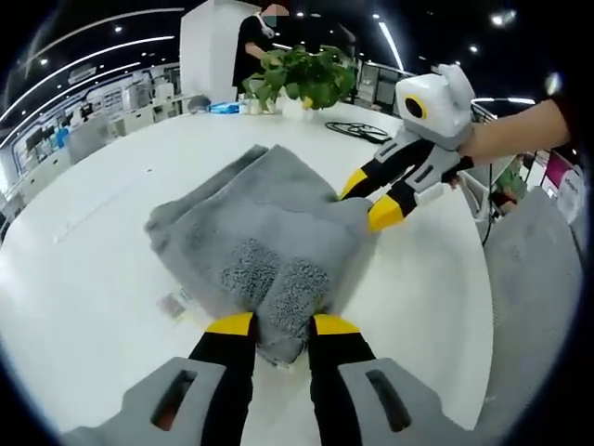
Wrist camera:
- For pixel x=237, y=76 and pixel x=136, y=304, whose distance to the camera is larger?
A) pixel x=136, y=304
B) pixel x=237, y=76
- B) pixel x=237, y=76
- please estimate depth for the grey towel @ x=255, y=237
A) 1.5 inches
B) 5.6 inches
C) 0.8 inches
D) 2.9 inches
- B) 5.6 inches
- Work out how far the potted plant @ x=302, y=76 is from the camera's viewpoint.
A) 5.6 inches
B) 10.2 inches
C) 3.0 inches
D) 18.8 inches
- D) 18.8 inches
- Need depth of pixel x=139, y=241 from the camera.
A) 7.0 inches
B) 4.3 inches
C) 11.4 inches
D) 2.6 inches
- A) 7.0 inches
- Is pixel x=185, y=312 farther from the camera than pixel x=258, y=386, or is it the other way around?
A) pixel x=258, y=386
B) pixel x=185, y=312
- B) pixel x=185, y=312
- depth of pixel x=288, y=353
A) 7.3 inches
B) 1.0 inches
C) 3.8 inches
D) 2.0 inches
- C) 3.8 inches
